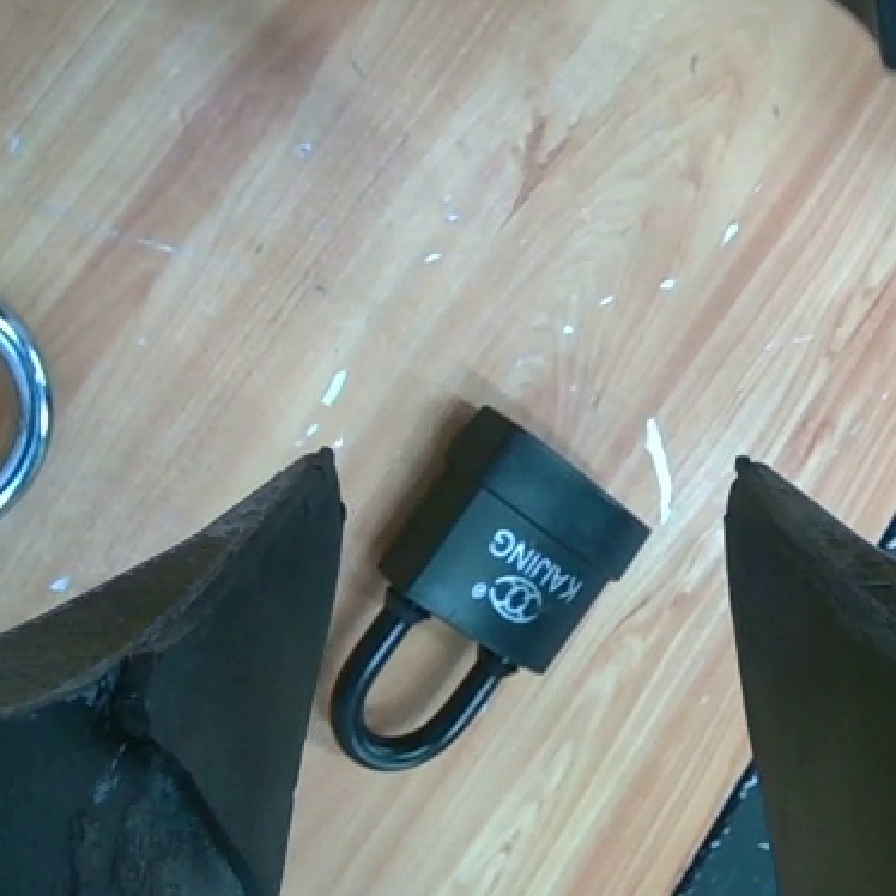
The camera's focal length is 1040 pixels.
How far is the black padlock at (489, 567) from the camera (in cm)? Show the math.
Actual size ≈ 8.6 cm
Edges: (346, 749), (570, 465)
Size in pixels = √((570 − 346)² + (749 − 465)²) = 362 px
Distance from the camera = focal length × actual size / size in pixels = 1040 × 8.6 / 362 = 24.7 cm
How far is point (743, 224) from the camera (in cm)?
30.2
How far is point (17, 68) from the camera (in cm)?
19.0
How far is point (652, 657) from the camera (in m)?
0.32
